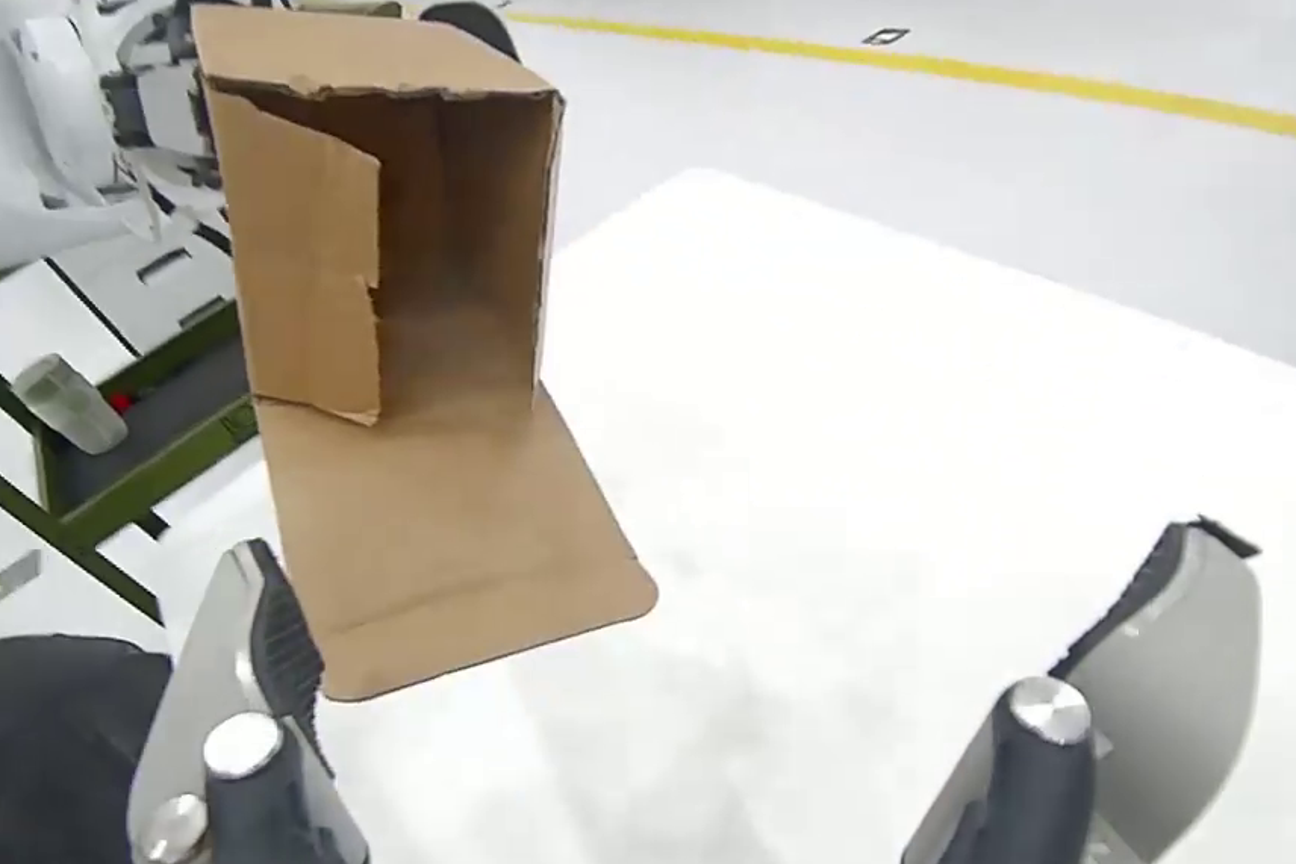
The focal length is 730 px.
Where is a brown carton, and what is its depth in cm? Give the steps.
Position in the image: (448, 527)
Edges: (247, 359), (542, 302)
Span in pixels = sqrt((542 - 247)^2 + (359 - 302)^2) = 300 px
Physical span ≈ 7.7 cm
Depth = focal length * physical span / span in pixels = 730 * 7.7 / 300 = 18.7 cm
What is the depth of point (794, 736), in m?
0.334
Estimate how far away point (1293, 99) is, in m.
1.537
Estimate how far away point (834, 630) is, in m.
0.360
